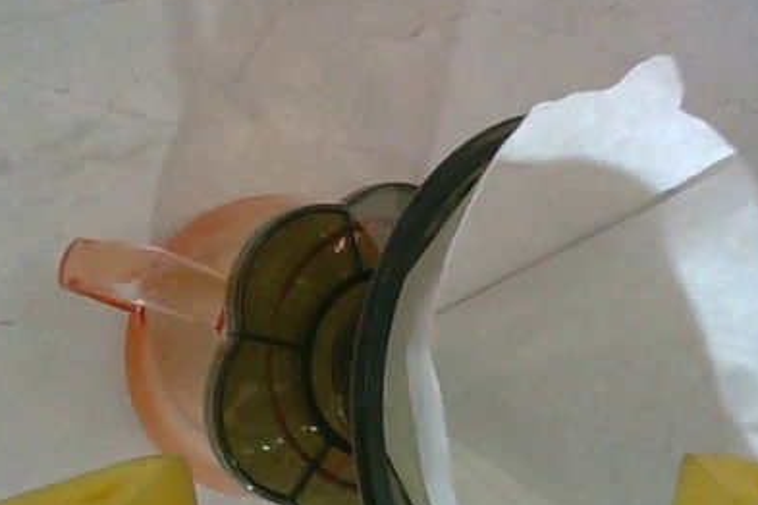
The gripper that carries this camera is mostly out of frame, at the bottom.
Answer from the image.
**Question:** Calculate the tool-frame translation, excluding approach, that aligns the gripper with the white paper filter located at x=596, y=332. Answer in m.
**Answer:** Aligning the claw with the white paper filter located at x=596, y=332 in the gripper's frame takes 0.03 meters to the right and 0.02 meters down.

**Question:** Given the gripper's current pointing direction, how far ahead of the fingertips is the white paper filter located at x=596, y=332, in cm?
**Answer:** Looks like 6 centimeters.

